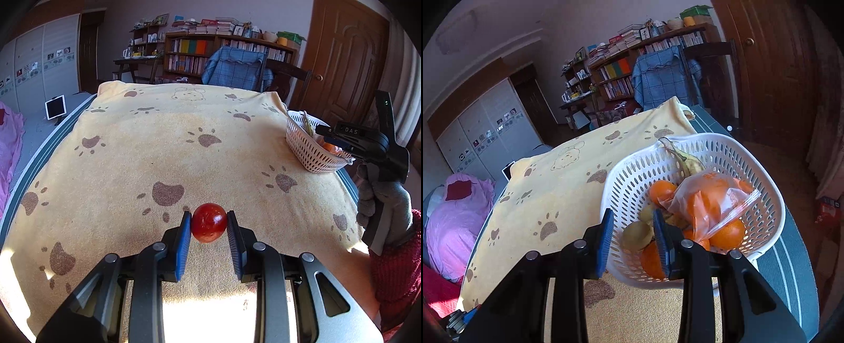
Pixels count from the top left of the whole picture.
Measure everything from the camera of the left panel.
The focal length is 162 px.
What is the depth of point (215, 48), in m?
1.33
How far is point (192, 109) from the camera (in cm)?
37.3
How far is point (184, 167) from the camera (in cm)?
24.4
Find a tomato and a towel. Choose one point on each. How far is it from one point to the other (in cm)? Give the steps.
Tomato: pixel (209, 223), depth ≈ 11.2 cm
Towel: pixel (131, 163), depth ≈ 23.2 cm
Difference in the image plane ≈ 13.1 cm
Depth difference = 23.2 - 11.2 = 12.0 cm
Straight-line distance = √(difference in the image plane² + depth difference²) = √(13.1² + 12.0²) = 17.8 cm
